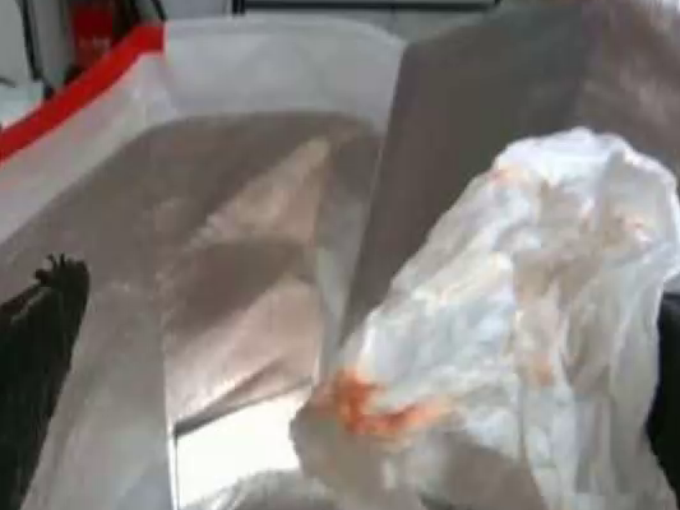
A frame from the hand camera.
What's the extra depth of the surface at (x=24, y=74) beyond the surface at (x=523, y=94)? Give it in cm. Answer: 139.6
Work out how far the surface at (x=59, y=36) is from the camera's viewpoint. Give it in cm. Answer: 209.4
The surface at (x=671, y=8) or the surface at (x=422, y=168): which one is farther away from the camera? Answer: surface at (x=422, y=168)
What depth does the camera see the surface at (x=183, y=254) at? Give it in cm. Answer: 27.8
